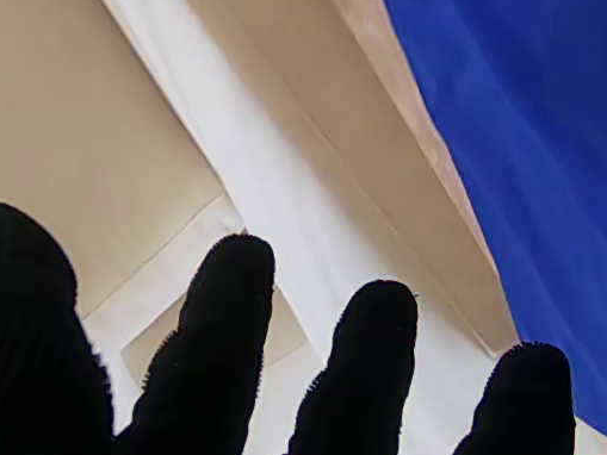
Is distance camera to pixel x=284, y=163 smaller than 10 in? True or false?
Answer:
False
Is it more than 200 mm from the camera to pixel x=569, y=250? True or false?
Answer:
True
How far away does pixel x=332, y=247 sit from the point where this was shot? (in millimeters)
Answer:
I'd estimate 444 mm.
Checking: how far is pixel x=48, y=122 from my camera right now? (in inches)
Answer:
Maybe 18 in.
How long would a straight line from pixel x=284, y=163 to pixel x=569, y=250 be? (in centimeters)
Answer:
It's about 20 cm.
